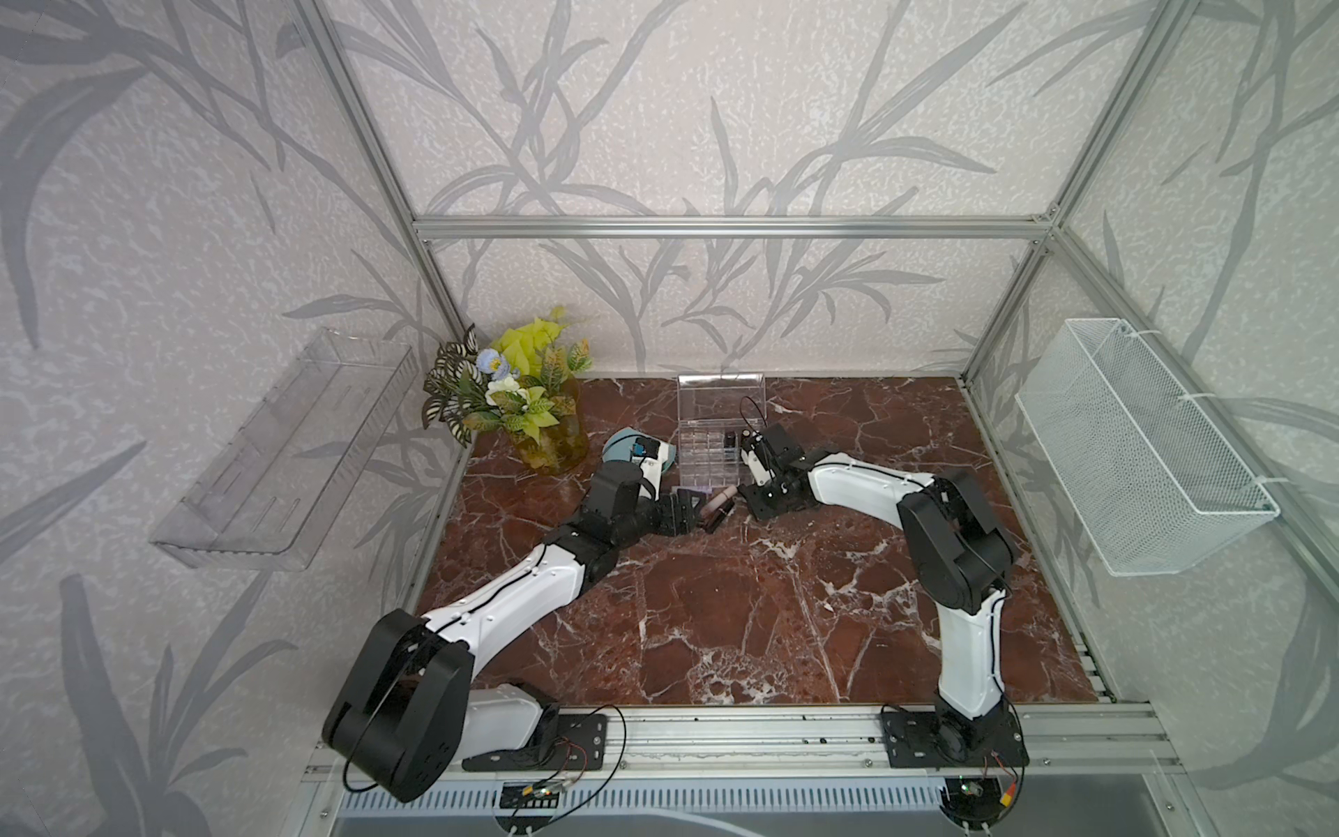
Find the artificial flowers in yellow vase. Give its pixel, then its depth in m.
(521, 383), 0.903 m
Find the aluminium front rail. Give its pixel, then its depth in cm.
(649, 745), 76.0 cm
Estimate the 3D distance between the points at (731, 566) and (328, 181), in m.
0.894
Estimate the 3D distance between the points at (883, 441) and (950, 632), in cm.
56.5
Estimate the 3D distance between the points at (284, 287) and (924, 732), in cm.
110.2
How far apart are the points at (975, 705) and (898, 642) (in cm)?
22.3
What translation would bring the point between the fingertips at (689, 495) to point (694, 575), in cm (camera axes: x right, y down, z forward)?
0.8, 15.2, 6.2
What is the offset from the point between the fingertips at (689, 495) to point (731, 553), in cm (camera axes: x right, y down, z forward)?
7.6, 12.0, 8.8
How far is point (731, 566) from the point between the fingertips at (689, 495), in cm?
17.4
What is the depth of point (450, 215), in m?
0.958
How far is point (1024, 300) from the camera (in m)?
1.068
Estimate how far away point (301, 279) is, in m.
0.728
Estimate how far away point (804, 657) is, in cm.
83.2
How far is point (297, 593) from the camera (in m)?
0.724
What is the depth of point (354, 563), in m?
0.837
